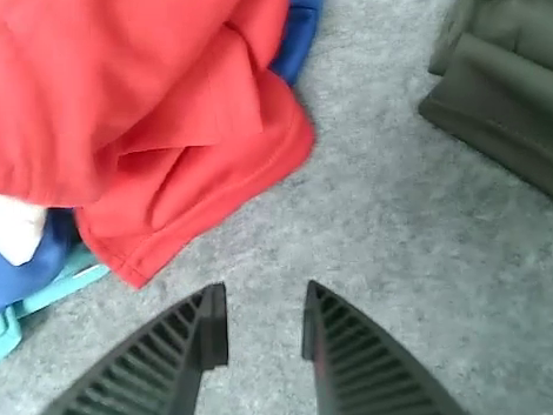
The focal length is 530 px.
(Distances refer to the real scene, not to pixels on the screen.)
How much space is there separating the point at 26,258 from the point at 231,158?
0.317 ft

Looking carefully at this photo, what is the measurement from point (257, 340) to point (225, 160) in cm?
9.3

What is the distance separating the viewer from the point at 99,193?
18.3cm

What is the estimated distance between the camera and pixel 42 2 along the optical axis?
0.153m

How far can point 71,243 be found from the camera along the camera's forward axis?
10.08 inches

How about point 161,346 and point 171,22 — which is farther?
point 171,22

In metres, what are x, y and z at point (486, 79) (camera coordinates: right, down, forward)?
(0.092, -0.056, 0.238)

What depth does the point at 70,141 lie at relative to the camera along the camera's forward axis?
15.9 centimetres

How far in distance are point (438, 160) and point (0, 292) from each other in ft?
0.699

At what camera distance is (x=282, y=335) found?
0.265 m

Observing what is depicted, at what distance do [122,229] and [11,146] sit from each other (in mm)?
96

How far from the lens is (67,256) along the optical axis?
25.3 cm

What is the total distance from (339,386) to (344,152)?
188 millimetres

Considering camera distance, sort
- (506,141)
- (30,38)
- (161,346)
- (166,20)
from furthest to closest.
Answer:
1. (506,141)
2. (166,20)
3. (30,38)
4. (161,346)

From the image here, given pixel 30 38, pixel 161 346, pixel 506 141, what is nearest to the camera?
pixel 161 346

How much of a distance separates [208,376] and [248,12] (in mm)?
173

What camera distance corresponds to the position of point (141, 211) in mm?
234

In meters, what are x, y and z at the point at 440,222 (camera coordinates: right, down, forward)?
(0.081, 0.008, 0.266)

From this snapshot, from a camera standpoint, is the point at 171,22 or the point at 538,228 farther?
the point at 538,228

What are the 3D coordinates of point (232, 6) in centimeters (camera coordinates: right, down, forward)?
(-1.6, -7.1, 18.7)

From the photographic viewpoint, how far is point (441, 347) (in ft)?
0.854

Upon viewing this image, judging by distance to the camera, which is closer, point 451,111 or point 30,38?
point 30,38

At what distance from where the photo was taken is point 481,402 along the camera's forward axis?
25.7cm
